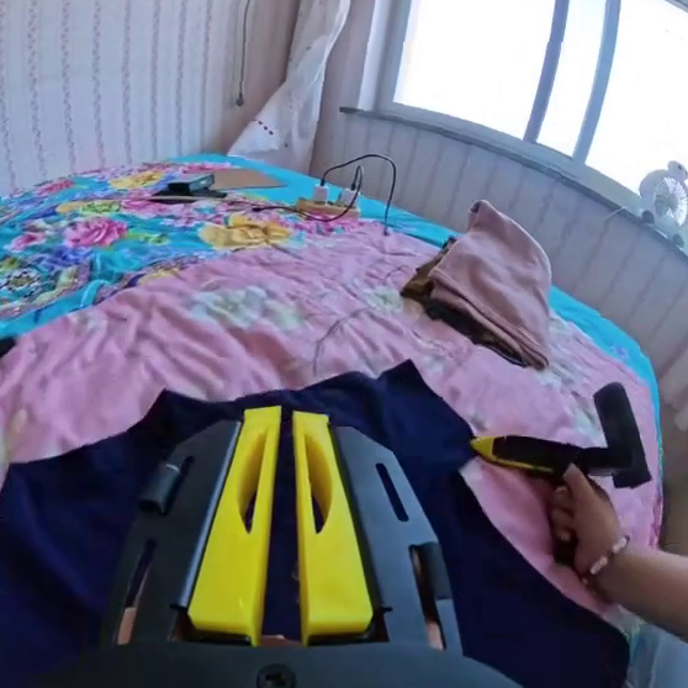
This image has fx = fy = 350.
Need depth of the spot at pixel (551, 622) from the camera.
23.1 centimetres.

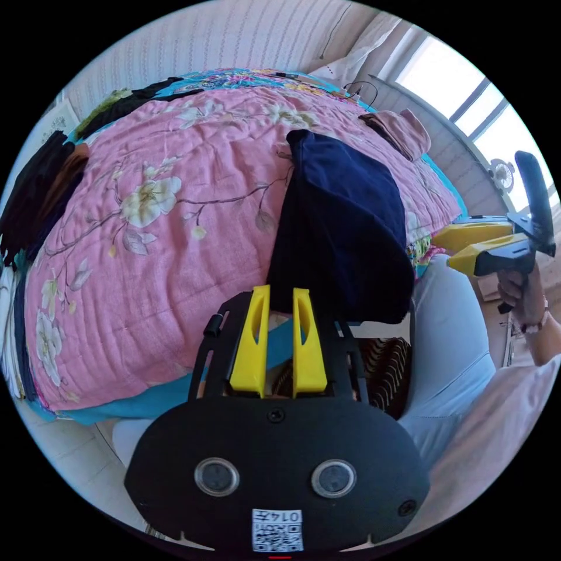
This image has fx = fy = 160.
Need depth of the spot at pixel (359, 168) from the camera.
24.7 centimetres.

